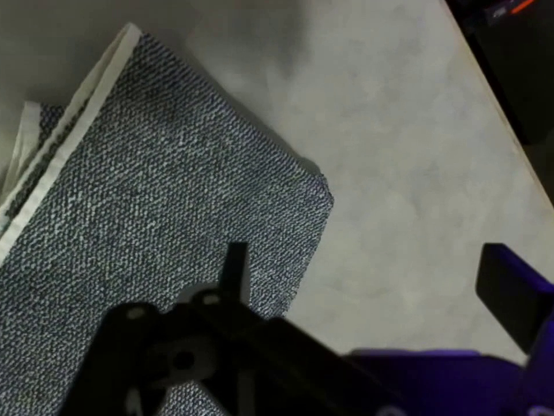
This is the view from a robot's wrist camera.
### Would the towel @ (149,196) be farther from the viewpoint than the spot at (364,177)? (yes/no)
no

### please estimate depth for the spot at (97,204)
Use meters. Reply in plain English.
The range from the camera to the spot at (97,204) is 0.287 meters.

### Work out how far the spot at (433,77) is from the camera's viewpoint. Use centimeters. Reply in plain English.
The depth of the spot at (433,77) is 40.3 centimeters.

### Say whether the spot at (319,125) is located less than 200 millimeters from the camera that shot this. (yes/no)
no

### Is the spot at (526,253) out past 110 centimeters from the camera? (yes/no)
no

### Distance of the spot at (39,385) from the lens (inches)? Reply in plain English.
From the viewpoint of this photo, the spot at (39,385) is 11.3 inches away.

